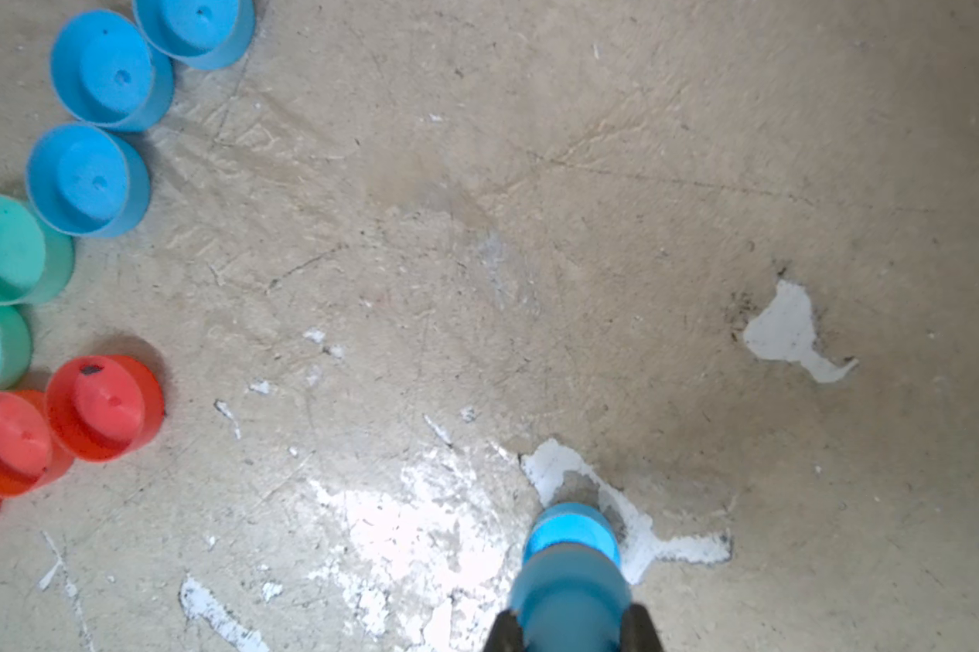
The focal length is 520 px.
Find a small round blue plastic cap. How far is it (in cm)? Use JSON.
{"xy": [110, 75], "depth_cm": 13.5}
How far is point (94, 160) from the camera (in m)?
0.137
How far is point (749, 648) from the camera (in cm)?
14.8
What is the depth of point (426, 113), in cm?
13.8
